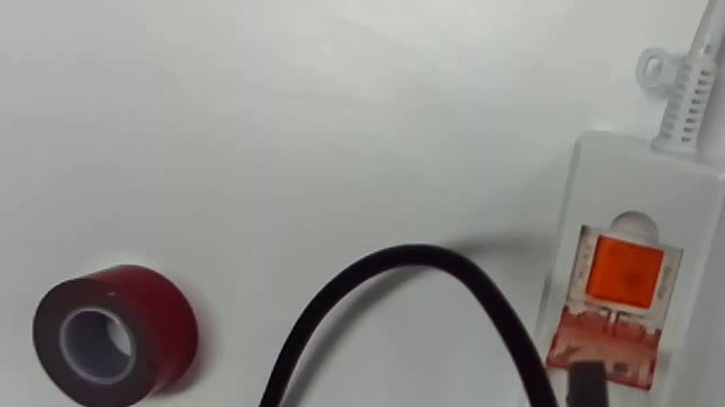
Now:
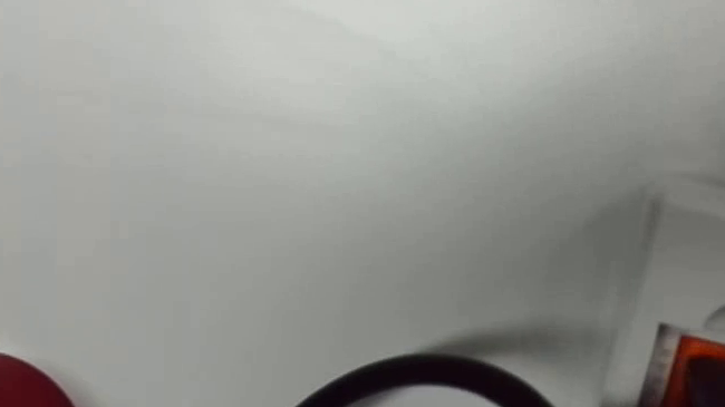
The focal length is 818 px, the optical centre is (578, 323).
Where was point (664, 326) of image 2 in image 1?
[584, 227]
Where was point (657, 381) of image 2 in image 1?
[583, 268]
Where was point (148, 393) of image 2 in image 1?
[241, 294]
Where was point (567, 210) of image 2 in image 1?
[528, 159]
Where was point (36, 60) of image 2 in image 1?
[169, 61]
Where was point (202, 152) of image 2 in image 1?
[280, 122]
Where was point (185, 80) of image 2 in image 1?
[269, 73]
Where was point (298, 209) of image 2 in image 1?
[345, 161]
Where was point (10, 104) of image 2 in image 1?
[151, 91]
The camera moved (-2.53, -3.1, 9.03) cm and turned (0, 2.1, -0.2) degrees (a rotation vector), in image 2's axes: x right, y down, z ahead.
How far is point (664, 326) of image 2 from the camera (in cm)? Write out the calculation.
Same point in image 1: (584, 227)
Lens distortion: small
With the camera's turn undone = (584, 227) rotated by (0, -2.1, 0.2) degrees = (554, 227)
Shift in x = 554 - 664 = -110 px
Pixels from centre = 554 - 578 = -24 px
Depth = (focal length · move right - pixels from centre · move ahead) / shift = (818 · (-2.53) - (-24) · 9.03) / (-110) = (-2069.54 - (-216.72)) / (-110) = -1852.82 / (-110) = 16.8 cm
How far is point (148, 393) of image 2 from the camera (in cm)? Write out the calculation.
Same point in image 1: (241, 294)
Lens distortion: small
With the camera's turn undone = (241, 294) rotated by (0, -2.1, 0.2) degrees = (205, 292)
Shift in y = 292 - 393 = -101 px
Pixels from centre = 292 - 323 = -31 px
Depth = (focal length · move down - pixels from centre · move ahead) / shift = (818 · (-3.1) - (-31) · 9.03) / (-101) = (-2535.8 - (-279.93)) / (-101) = -2255.87 / (-101) = 22.3 cm
